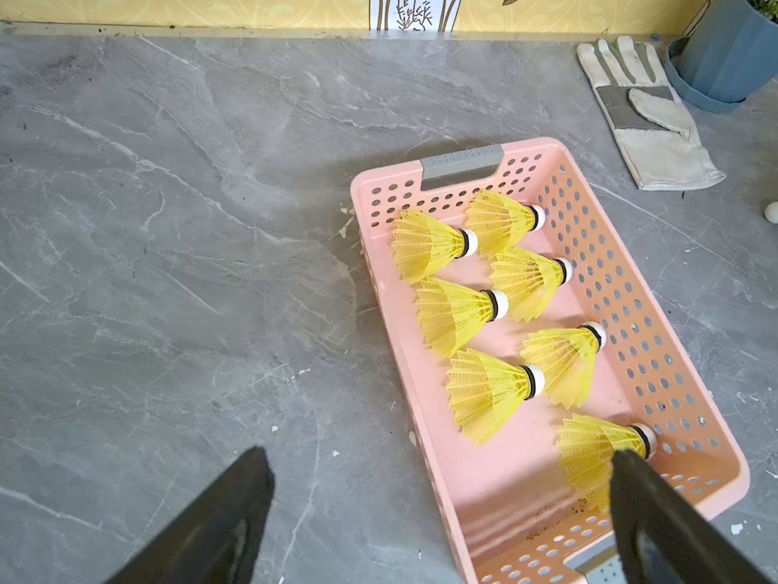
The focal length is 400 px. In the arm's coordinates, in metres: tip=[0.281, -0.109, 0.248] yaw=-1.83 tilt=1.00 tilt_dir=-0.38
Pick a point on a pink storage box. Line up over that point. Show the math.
Pink storage box: pixel (523, 533)
Where the gripper would land: (371, 483)
Gap right in the image: about 0.118 m
Gap up in the image: about -0.032 m
Image right, in the arm's axes = (cos(yaw), sin(yaw)) = (cos(-1.83), sin(-1.83)) = (-0.256, -0.967)
Image up, in the arm's axes = (-sin(yaw), cos(yaw)) = (0.967, -0.256)
Move = gap right * image right + gap up * image up = 0.118 * (-0.256, -0.967) + (-0.032) * (0.967, -0.256) = (-0.061, -0.106) m
Goal = tip + move = (0.281, -0.109) + (-0.061, -0.106) = (0.220, -0.215) m
Length of the move = sqrt((-0.061)^2 + (-0.106)^2) = 0.122 m
Lined up before moving (within 0.02 m)? 0.122 >= 0.02, so no
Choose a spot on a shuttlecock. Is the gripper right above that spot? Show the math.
Shuttlecock: pixel (491, 386)
Where the gripper would land: (371, 483)
Gap right in the image: about 0.084 m
Gap up in the image: about 0.059 m
Image right, in the arm's axes = (cos(yaw), sin(yaw)) = (cos(-1.83), sin(-1.83)) = (-0.256, -0.967)
Image up, in the arm's axes = (-sin(yaw), cos(yaw)) = (0.967, -0.256)
Move = gap right * image right + gap up * image up = 0.084 * (-0.256, -0.967) + 0.059 * (0.967, -0.256) = (0.036, -0.096) m
Goal = tip + move = (0.281, -0.109) + (0.036, -0.096) = (0.317, -0.205) m
Length of the move = sqrt(0.036^2 + (-0.096)^2) = 0.103 m
Lined up (within 0.02 m)? 0.103 >= 0.02, so no
